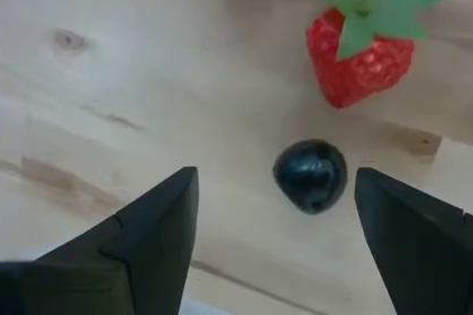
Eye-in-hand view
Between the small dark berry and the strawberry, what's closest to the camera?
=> The strawberry
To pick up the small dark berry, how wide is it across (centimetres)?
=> 2.5 centimeters
